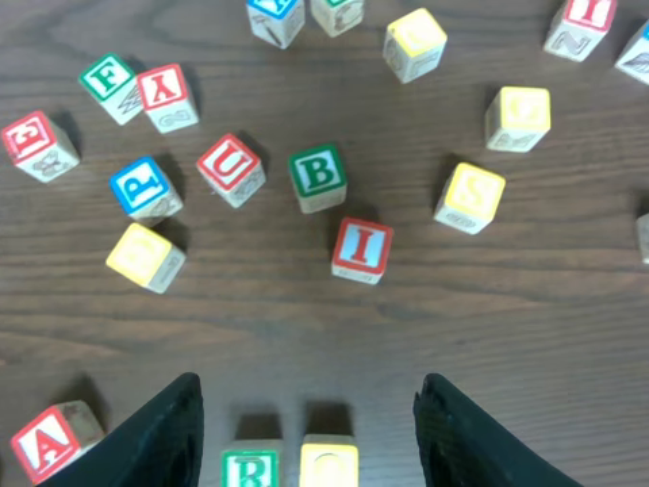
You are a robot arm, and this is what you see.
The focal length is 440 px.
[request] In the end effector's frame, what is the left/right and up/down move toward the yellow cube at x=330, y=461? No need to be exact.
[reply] right by 0.01 m, then down by 0.13 m
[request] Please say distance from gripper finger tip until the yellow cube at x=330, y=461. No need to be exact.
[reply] ~0.16 m
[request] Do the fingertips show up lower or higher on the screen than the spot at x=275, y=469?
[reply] higher
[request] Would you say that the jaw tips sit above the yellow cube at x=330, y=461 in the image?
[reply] yes
